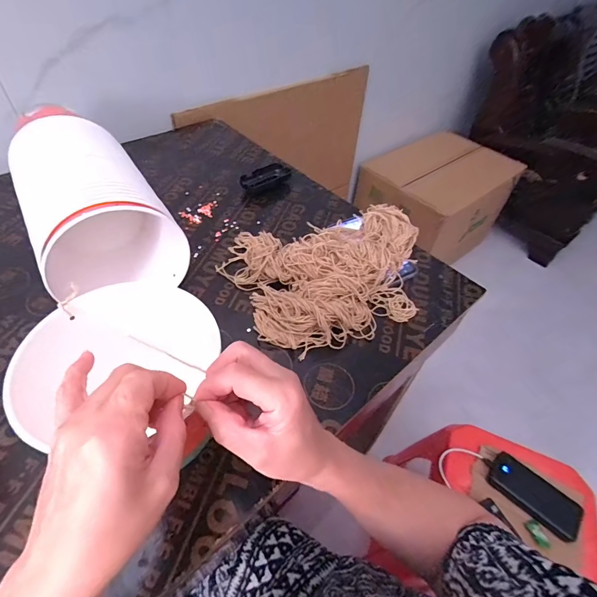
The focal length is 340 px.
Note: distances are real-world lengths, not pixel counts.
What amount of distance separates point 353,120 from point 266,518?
1504mm

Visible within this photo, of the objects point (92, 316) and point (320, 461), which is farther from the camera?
point (92, 316)

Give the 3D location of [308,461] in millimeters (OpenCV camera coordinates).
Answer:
(7, 123, 257)

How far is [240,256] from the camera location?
56.6 centimetres

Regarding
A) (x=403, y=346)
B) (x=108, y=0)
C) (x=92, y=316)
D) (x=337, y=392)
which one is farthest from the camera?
(x=108, y=0)

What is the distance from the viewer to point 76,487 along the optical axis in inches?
6.87

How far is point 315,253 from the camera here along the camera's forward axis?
0.52m

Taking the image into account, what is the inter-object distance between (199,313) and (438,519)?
29.8 centimetres

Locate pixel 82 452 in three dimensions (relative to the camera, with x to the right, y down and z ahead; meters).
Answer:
(-0.111, 0.079, 0.175)

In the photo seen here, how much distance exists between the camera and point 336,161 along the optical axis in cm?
164.9

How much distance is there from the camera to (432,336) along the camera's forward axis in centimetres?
49.2

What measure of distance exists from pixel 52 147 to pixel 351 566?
2.252 ft

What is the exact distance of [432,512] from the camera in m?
0.33

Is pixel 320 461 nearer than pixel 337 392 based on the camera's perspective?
Yes

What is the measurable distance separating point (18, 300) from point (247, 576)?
1.610 feet

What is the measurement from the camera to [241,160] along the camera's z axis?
78.9 cm

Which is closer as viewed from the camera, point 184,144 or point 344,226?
point 344,226

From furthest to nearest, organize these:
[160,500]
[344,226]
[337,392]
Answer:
[344,226] > [337,392] > [160,500]

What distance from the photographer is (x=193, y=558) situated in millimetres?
311

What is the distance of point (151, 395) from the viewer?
0.21m

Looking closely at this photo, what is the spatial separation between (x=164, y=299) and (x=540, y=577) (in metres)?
0.38

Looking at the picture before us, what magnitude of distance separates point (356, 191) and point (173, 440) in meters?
1.63

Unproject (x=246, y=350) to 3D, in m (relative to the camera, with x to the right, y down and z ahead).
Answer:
(-0.041, 0.041, 0.270)
